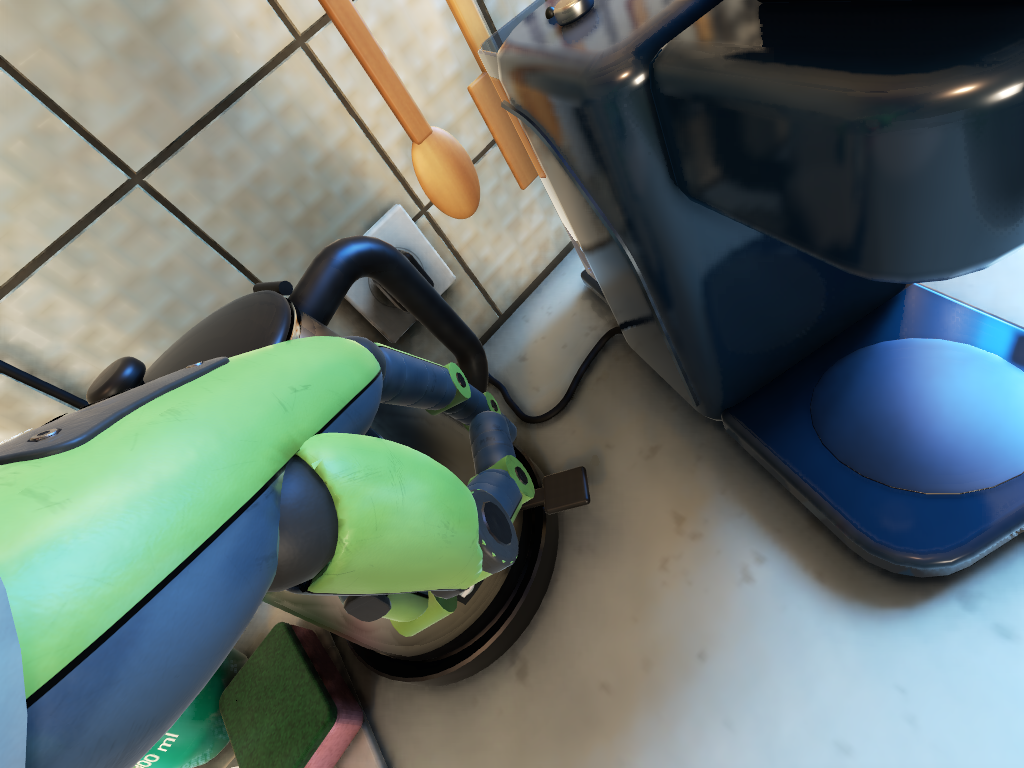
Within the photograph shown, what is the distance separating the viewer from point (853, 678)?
0.215 metres

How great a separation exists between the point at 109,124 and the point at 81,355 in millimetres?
141

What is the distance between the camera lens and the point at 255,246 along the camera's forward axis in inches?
13.25

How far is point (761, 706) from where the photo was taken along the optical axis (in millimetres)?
224

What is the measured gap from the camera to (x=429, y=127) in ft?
1.052

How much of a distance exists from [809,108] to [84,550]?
0.147 metres

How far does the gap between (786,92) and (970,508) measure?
0.681 feet

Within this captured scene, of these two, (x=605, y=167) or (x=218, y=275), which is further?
(x=218, y=275)

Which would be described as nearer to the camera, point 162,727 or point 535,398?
point 162,727

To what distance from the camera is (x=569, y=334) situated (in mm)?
436

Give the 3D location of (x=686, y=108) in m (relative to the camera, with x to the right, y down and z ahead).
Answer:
(0.053, -0.083, 0.144)

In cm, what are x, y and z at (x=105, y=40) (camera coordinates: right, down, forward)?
(-22.1, -18.7, 25.9)

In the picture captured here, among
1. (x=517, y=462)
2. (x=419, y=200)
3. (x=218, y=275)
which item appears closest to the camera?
(x=517, y=462)

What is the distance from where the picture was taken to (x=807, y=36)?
0.111 meters

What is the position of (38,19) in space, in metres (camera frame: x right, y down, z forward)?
(-0.242, -0.186, 0.242)

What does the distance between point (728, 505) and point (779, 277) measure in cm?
13.4

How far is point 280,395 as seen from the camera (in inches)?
3.23

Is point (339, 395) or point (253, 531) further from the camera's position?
point (339, 395)

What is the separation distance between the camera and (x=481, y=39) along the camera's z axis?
319 mm

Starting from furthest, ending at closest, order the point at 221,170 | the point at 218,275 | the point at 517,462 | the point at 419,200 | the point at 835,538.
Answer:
the point at 419,200 > the point at 218,275 > the point at 221,170 > the point at 835,538 > the point at 517,462

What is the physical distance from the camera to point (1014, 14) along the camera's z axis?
8.4cm

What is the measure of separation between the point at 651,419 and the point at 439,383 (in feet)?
0.725

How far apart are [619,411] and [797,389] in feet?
0.396
